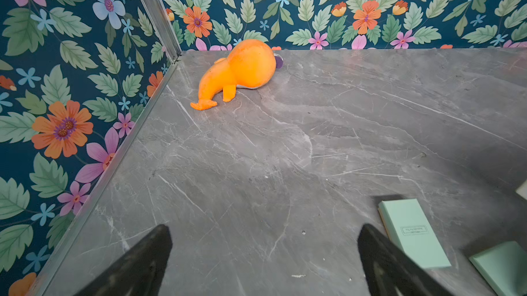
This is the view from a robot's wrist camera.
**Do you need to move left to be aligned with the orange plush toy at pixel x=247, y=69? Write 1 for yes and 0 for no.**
1

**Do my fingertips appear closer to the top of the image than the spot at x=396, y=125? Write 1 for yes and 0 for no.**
0.

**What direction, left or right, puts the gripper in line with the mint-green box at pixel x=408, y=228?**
Right.

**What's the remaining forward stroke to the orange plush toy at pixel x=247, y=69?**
Around 384 millimeters.

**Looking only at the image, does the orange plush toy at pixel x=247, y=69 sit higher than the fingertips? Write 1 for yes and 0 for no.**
1.

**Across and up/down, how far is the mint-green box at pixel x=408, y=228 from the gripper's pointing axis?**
Right: 192 millimeters; down: 151 millimeters.

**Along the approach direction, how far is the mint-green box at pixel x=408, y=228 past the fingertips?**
Around 114 millimeters.

